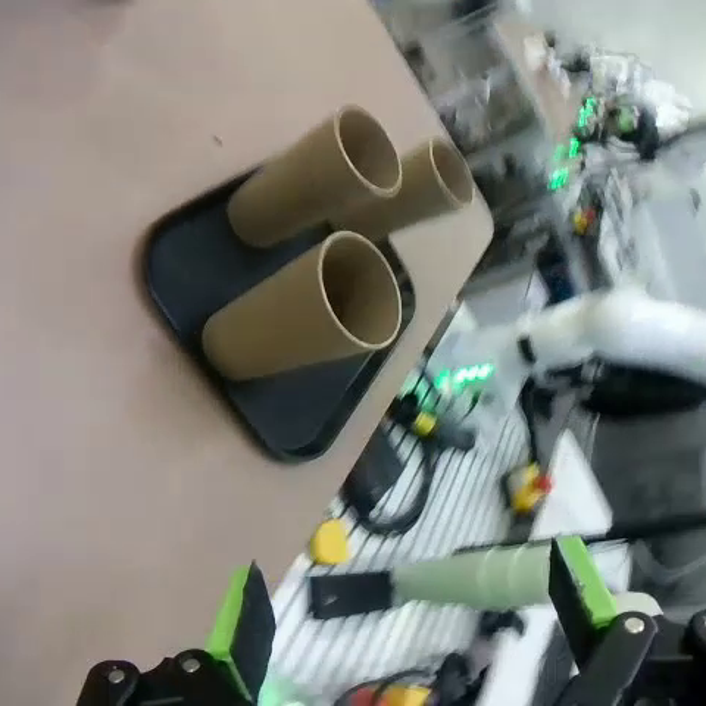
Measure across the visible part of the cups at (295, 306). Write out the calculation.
Real size: about 7.5 cm
Opposite edges: (274, 274), (332, 361)
Size in the image = sqrt((332 - 274)^2 + (361 - 274)^2) = 105 px
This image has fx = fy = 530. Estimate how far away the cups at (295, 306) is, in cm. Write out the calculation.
Distance = focal length * real size / size in the image = 530 * 7.5 / 105 = 37.9 cm
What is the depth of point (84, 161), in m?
0.354
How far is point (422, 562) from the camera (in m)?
0.745
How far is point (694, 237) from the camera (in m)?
2.111
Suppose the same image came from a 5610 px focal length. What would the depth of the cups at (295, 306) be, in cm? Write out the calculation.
Distance = focal length * real size / size in the image = 5610 * 7.5 / 105 = 400.7 cm
